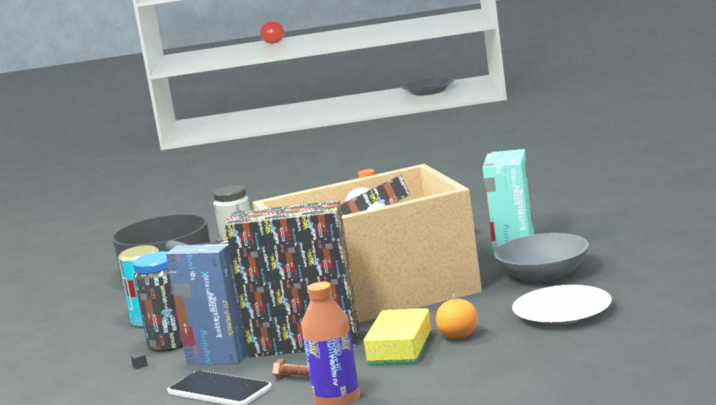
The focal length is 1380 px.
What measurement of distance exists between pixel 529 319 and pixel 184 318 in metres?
0.507

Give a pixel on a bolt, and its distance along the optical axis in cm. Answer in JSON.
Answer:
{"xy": [289, 369], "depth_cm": 194.4}

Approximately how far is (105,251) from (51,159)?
0.951m

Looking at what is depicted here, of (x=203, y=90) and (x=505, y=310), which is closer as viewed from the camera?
(x=505, y=310)

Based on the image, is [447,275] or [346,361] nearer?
[346,361]

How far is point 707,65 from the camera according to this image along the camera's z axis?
3.533 m

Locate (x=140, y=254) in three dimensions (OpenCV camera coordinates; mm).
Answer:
(-350, 84, 2218)

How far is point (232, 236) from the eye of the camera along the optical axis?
199.9 centimetres

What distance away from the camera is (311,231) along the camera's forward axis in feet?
6.519

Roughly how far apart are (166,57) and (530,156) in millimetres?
1200

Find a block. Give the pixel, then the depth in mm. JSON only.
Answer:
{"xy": [138, 360], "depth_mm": 2071}

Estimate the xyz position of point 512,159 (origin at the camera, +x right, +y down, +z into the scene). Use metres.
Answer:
(0.257, -0.072, 2.294)

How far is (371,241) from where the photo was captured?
2105 millimetres

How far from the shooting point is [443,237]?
2.140 meters

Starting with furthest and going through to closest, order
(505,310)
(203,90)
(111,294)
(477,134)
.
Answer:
(203,90) > (477,134) > (111,294) > (505,310)

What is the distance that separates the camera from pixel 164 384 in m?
2.000

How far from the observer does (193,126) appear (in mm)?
3682

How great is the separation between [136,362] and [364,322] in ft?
1.152

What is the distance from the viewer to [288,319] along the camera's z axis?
202.9 centimetres
